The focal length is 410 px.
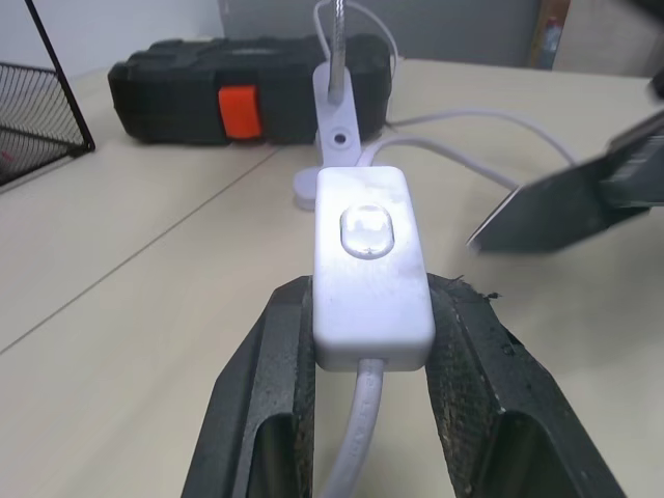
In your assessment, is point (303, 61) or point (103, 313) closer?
point (103, 313)

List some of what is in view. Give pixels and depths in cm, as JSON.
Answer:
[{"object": "switch", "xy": [370, 264], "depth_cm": 8.6}]

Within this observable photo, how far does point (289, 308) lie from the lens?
0.078 metres

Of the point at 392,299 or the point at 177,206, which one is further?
the point at 177,206

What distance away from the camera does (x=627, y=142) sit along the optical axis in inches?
5.74

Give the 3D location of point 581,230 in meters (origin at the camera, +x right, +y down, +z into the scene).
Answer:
(0.089, -0.007, 0.145)

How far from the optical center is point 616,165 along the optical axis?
145mm

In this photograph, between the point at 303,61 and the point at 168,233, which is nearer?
the point at 168,233

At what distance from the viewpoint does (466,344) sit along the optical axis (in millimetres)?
67

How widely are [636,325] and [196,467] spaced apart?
0.209m

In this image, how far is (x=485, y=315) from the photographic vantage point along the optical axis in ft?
0.238

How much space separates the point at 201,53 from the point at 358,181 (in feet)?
1.163

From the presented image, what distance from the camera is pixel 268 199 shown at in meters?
0.296

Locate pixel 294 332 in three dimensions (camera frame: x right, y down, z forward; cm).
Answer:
(-0.7, 1.4, 7.2)

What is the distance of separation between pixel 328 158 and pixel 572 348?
187mm

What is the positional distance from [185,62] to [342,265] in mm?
351

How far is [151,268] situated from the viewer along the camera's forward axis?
9.57 inches

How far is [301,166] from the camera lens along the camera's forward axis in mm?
333
